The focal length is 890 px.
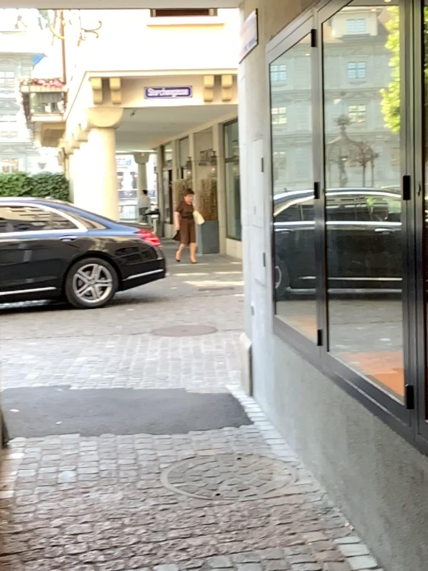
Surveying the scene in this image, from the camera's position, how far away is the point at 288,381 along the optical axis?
4.48 m

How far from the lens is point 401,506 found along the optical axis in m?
3.05

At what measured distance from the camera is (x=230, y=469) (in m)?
4.43

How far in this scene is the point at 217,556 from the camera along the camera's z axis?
340 centimetres

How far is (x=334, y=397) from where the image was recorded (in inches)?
150
